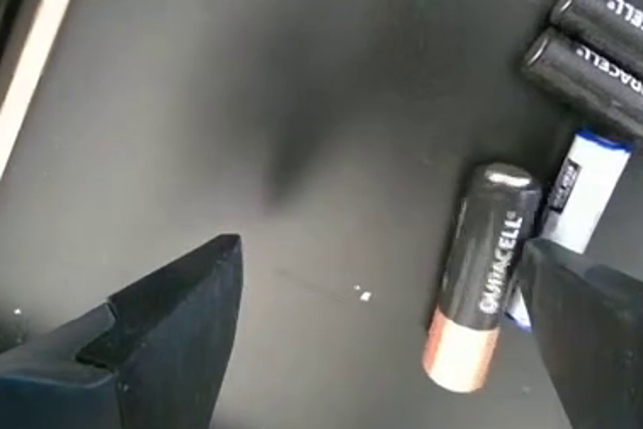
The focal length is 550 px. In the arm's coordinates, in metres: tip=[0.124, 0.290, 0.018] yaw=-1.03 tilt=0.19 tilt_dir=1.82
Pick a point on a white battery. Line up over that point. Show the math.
White battery: at (596, 157)
Where the gripper would land: (391, 240)
Error right in the image ≈ 0.039 m
Error up in the image ≈ 0.022 m
Image right, in the arm's axes = (cos(yaw), sin(yaw)) = (cos(-1.03), sin(-1.03)) = (0.515, -0.857)
Image up, in the arm's axes = (-sin(yaw), cos(yaw)) = (0.857, 0.515)
Move = error right × image right + error up × image up = 0.039 × (0.515, -0.857) + 0.022 × (0.857, 0.515) = (0.039, -0.022) m
Goal = tip + move = (0.124, 0.290) + (0.039, -0.022) = (0.163, 0.268) m
Length of the move = √(0.039² + (-0.022)²) = 0.045 m
Lined up already (within 0.02 m)? 0.045 ≥ 0.02, so no
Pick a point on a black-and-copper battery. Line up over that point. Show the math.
Black-and-copper battery: at (502, 200)
Where the gripper would land: (391, 240)
Error right in the image ≈ 0.022 m
Error up in the image ≈ 0.014 m
Image right, in the arm's axes = (cos(yaw), sin(yaw)) = (cos(-1.03), sin(-1.03)) = (0.515, -0.857)
Image up, in the arm's axes = (-sin(yaw), cos(yaw)) = (0.857, 0.515)
Move = error right × image right + error up × image up = 0.022 × (0.515, -0.857) + 0.014 × (0.857, 0.515) = (0.023, -0.012) m
Goal = tip + move = (0.124, 0.290) + (0.023, -0.012) = (0.147, 0.278) m
Length of the move = √(0.023² + (-0.012)²) = 0.026 m
Lined up already (within 0.02 m)? 0.026 ≥ 0.02, so no
